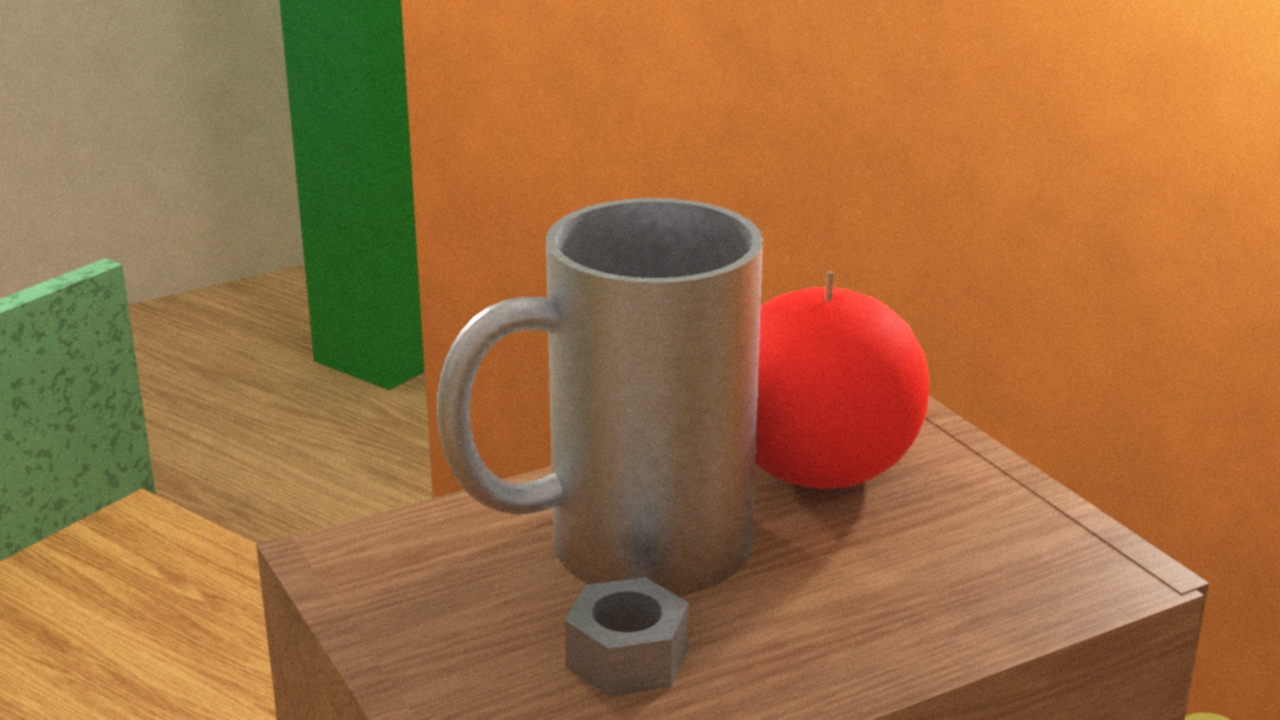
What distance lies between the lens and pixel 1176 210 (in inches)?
44.33

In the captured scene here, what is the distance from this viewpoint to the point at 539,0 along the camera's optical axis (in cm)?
138.8

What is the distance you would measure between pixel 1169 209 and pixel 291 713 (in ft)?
2.48

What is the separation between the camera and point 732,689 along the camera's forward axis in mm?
495

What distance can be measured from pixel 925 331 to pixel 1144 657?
755 millimetres

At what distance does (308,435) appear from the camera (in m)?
2.86

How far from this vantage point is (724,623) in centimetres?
52.4

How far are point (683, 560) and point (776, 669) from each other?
48 mm

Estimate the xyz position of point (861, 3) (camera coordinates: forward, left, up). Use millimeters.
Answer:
(1211, -155, 250)

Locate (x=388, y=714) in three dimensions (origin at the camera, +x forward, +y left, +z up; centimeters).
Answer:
(48.4, 7.1, -9.9)

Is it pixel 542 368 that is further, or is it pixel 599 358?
pixel 542 368

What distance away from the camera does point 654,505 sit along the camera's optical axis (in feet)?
1.71

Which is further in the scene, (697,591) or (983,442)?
(983,442)

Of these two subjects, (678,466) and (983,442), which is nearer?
(678,466)

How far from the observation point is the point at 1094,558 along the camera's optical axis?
556 millimetres

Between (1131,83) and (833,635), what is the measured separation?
2.292 ft

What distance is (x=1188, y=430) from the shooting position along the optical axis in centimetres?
117.9
